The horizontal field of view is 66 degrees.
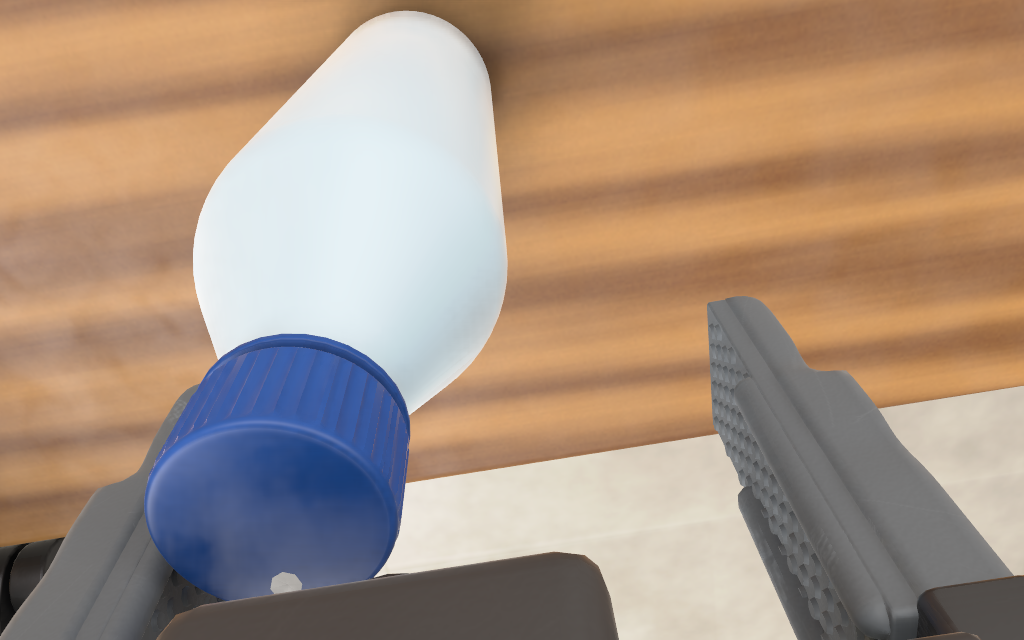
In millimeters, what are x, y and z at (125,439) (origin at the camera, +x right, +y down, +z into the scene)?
(-197, 61, 404)

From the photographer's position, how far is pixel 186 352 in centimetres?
38.2

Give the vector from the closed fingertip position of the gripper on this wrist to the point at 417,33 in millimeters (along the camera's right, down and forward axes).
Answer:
(-25, -110, 104)

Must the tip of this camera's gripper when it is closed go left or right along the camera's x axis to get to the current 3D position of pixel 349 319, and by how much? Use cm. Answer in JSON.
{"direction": "left", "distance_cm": 1.9}

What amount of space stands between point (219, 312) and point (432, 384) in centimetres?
3.9

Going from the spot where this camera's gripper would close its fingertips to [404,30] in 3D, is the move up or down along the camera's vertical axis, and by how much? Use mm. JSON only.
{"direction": "up", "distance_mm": 112}

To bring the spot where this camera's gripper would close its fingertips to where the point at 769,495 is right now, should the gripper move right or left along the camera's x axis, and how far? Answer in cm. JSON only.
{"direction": "right", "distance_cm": 4.7}

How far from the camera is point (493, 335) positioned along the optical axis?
1.264 ft

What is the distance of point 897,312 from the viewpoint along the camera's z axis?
38.9 centimetres

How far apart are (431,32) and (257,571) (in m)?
0.214

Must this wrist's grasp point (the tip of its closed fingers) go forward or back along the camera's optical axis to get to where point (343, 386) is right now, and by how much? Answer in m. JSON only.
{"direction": "back", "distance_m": 0.053}

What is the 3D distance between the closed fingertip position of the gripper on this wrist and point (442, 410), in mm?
250

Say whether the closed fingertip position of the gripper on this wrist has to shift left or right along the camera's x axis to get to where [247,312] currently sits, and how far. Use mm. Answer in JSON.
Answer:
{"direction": "left", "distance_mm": 36}

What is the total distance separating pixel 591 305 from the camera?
0.380 meters

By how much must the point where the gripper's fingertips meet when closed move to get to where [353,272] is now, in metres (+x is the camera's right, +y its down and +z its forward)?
(-0.019, -0.024, -0.029)

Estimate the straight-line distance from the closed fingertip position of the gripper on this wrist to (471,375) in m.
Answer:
0.239

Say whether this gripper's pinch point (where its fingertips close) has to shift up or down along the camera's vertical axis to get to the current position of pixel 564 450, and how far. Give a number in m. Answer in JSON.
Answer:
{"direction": "down", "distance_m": 0.053}

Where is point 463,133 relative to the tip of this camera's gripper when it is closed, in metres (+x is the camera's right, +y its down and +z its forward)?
(-0.005, -0.059, 0.025)

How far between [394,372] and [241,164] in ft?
0.185

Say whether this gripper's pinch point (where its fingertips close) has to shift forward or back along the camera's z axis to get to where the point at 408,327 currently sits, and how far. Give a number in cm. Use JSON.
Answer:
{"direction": "back", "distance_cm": 2.6}
